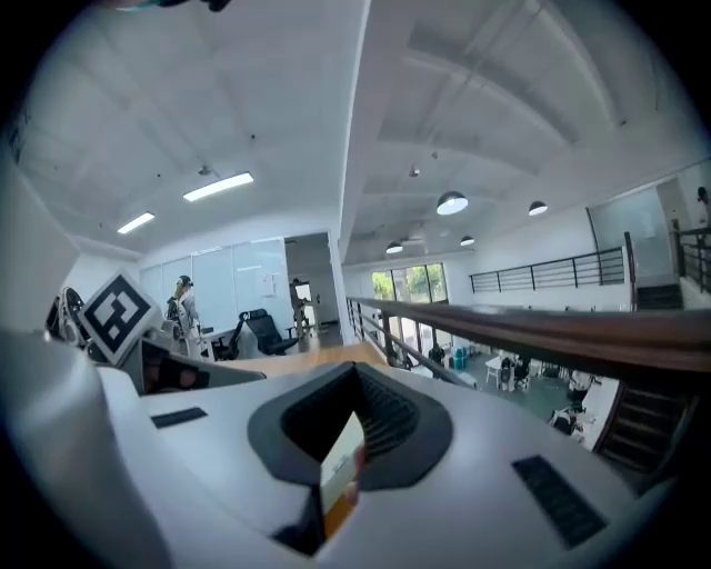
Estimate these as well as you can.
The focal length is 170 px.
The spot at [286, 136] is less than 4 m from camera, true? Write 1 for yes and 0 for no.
1
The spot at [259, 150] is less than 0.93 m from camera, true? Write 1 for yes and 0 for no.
0
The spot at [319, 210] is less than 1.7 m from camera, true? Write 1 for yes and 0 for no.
0
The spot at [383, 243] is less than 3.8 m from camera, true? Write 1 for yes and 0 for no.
0
